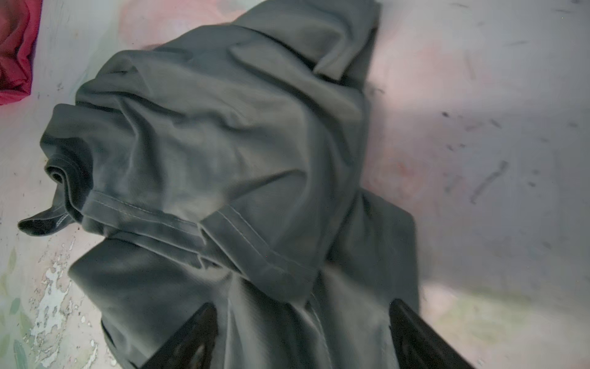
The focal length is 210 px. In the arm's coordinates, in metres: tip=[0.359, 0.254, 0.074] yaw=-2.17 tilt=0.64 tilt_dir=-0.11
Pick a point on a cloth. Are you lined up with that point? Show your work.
Cloth: at (203, 150)
Going straight down, the gripper lands at: (313, 289)
Gap right in the image ≈ -0.084 m
Gap up in the image ≈ 0.086 m
Image right, in the arm's axes = (cos(yaw), sin(yaw)) = (cos(-2.17), sin(-2.17)) = (-0.564, -0.826)
Image up, in the arm's axes = (-sin(yaw), cos(yaw)) = (0.826, -0.564)
Move = gap right × image right + gap up × image up = -0.084 × (-0.564, -0.826) + 0.086 × (0.826, -0.564) = (0.118, 0.021) m
Goal = tip + move = (0.359, 0.254) + (0.118, 0.021) = (0.477, 0.275) m
Distance to move = √(0.118² + 0.021²) = 0.120 m
Lined up (within 0.02 m)? 0.120 ≥ 0.02, so no
